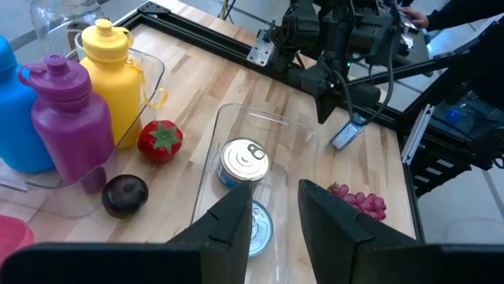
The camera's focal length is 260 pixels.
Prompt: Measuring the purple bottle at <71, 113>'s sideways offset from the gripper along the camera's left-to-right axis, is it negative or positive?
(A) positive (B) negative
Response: (B) negative

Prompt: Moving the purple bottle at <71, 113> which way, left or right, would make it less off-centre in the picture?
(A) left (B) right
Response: (B) right

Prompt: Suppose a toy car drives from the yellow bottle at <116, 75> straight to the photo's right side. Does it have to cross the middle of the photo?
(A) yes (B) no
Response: (A) yes

